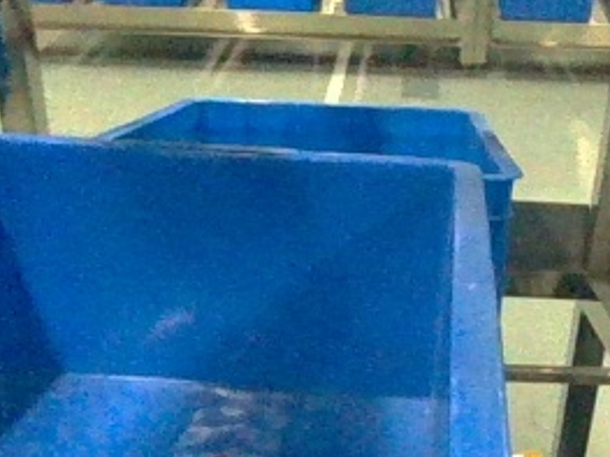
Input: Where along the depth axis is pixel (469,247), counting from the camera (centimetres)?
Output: Roughly 43.0cm.
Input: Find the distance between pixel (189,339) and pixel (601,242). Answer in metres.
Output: approx 0.551m
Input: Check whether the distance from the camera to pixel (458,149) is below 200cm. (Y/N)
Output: Y
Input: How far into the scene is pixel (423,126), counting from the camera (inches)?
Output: Maybe 40.8in.
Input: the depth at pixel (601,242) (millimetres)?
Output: Around 1014mm.
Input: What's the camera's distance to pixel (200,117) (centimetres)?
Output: 104.3cm from the camera.
